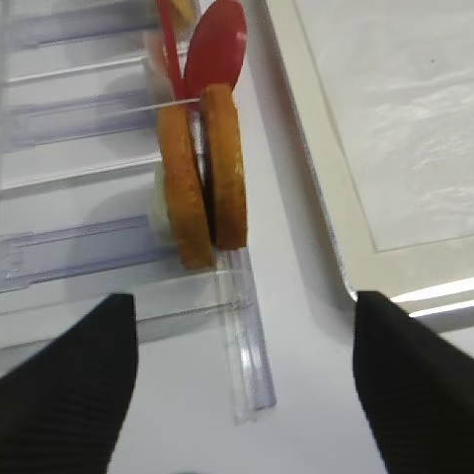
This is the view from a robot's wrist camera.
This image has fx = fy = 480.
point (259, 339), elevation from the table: 0 mm
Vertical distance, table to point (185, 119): 97 mm
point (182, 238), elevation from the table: 71 mm
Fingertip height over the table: 186 mm
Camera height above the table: 306 mm
